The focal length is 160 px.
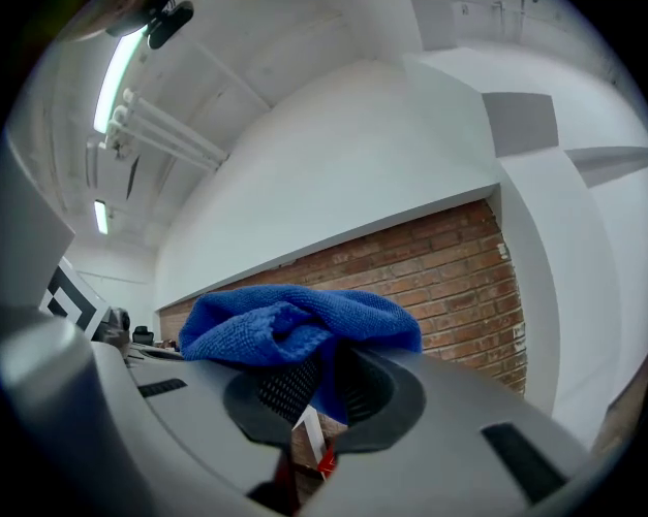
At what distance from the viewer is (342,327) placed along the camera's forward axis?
8.4 centimetres

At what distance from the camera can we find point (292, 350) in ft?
0.247

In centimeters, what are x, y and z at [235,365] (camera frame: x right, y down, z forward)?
(-4.2, 5.1, 6.0)

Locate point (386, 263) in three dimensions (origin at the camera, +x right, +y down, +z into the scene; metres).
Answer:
(0.252, 0.021, 0.608)

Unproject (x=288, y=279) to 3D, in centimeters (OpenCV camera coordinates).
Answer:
(-19.0, 11.2, 82.8)

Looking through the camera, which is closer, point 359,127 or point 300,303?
point 300,303

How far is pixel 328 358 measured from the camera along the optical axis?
0.099m

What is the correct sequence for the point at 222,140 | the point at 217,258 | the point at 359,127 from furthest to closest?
1. the point at 222,140
2. the point at 217,258
3. the point at 359,127

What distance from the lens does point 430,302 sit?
1.647 ft

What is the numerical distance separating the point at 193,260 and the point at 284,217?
119.9 centimetres

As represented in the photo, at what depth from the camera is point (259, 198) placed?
2.819 ft

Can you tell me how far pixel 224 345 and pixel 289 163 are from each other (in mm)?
943

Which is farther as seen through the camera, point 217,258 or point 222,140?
point 222,140

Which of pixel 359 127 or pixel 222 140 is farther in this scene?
pixel 222 140

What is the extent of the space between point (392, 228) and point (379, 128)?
1.547ft

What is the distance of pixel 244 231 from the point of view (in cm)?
87.1

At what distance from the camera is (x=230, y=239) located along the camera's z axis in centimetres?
93.7

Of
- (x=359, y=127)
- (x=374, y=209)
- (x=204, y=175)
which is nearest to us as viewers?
(x=374, y=209)

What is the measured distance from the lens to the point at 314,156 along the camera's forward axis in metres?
0.712

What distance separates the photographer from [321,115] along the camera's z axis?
2.515 ft

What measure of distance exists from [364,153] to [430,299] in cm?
65.0

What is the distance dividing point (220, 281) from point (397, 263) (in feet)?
3.456

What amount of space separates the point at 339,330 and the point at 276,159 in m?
1.077
